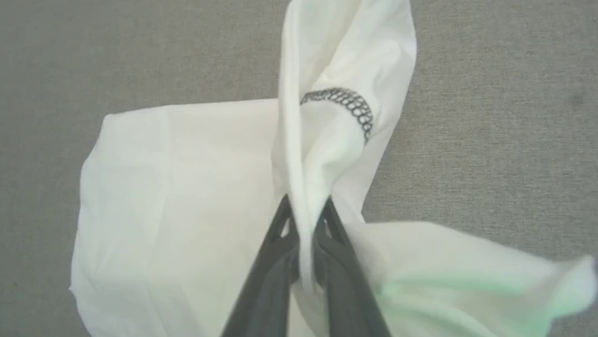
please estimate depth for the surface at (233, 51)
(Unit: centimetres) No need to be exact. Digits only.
26
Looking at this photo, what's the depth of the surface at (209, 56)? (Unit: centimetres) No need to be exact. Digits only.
27
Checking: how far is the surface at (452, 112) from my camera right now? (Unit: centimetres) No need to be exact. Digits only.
20
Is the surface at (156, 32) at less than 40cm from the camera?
yep
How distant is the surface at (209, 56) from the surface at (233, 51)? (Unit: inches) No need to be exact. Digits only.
1
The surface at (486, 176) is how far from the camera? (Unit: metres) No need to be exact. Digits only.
0.19
